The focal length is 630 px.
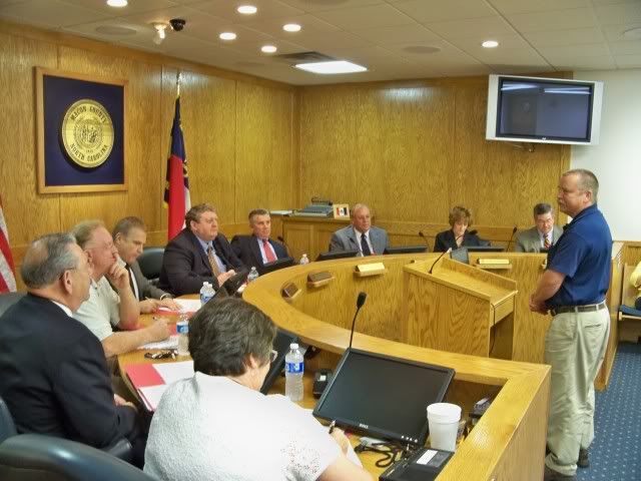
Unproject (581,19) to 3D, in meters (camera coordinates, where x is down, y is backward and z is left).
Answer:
(-1.51, -4.31, -1.79)

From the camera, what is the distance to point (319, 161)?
7.93 meters

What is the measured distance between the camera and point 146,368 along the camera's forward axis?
2.49 metres

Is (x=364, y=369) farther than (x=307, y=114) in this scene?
No

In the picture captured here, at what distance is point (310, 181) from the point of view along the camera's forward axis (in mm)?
8008

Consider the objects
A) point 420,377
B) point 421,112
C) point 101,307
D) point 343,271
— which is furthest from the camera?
point 421,112

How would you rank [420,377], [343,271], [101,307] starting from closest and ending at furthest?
[420,377] < [101,307] < [343,271]

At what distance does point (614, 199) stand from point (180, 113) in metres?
4.47

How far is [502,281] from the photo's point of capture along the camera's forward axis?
398 cm

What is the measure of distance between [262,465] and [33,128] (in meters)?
4.30

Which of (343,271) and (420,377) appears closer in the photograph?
(420,377)

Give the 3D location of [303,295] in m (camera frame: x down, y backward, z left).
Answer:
(0.33, -3.79, 0.10)

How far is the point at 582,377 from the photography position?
10.4 ft

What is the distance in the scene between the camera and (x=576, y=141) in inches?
245

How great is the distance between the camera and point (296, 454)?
49.3 inches

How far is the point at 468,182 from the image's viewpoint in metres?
7.09

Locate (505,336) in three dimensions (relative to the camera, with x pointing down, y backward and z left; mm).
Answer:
(642, -4227, -1239)

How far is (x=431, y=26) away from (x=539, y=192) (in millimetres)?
2865

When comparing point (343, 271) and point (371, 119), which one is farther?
point (371, 119)

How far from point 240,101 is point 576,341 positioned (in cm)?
486

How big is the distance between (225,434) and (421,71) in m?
6.02

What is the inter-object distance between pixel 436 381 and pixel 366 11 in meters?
3.03

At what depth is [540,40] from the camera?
16.4 feet
